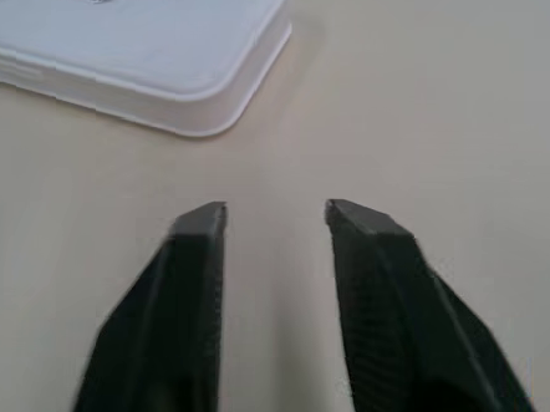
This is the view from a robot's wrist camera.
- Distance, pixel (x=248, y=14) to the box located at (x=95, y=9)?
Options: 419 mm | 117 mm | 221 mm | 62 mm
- 62 mm
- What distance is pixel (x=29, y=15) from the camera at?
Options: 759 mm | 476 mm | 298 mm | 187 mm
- 187 mm
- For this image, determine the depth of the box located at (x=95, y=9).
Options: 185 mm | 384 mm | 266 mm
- 185 mm
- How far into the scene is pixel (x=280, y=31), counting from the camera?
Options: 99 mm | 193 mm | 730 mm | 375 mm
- 193 mm
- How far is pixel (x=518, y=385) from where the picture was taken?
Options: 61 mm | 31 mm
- 61 mm
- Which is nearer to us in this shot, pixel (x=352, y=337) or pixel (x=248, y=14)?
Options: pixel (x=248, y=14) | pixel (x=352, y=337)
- pixel (x=352, y=337)
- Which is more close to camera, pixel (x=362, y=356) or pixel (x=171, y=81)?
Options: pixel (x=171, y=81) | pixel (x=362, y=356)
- pixel (x=362, y=356)
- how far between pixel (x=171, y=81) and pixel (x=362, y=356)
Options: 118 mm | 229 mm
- 118 mm
